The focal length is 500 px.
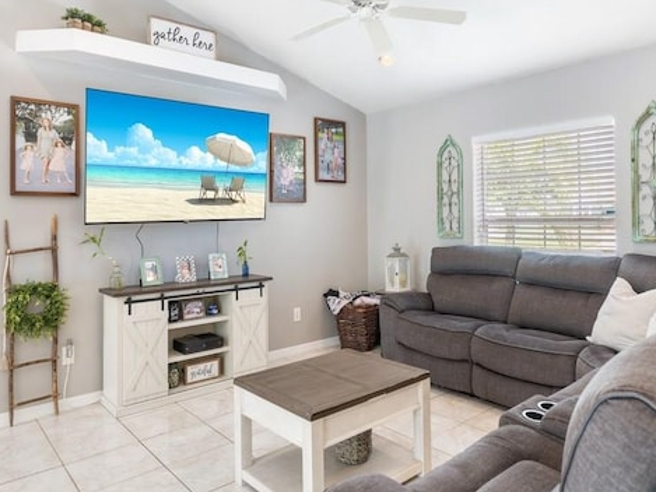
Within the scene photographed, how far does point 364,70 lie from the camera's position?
4259 mm

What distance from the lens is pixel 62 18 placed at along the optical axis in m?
3.33

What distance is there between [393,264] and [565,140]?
6.06ft

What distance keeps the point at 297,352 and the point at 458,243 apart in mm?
1813

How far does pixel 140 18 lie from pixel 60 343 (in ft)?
7.97

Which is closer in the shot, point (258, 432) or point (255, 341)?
point (258, 432)

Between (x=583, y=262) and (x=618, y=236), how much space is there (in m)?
0.36

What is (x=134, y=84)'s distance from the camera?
3.75 meters

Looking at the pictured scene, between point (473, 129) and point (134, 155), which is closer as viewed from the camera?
point (134, 155)

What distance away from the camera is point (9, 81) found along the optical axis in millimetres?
3264

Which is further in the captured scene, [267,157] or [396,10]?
[267,157]

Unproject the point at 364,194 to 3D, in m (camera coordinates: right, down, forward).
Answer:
(0.40, -0.56, 5.30)

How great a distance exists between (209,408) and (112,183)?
5.53 ft

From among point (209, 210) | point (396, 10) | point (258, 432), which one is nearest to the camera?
point (396, 10)

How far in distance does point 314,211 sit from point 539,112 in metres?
2.22

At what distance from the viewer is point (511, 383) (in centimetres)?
315

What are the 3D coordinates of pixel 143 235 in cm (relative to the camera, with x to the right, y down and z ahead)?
(-140, -9, 386)

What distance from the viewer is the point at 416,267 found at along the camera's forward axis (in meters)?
4.86

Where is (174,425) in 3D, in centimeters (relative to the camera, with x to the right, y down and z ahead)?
(-96, 112, 328)

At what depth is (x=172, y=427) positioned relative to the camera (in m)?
3.26

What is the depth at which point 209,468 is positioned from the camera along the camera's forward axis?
271 cm

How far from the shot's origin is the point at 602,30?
3.07 meters

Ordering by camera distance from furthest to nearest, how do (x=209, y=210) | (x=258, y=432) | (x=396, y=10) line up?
(x=209, y=210)
(x=258, y=432)
(x=396, y=10)
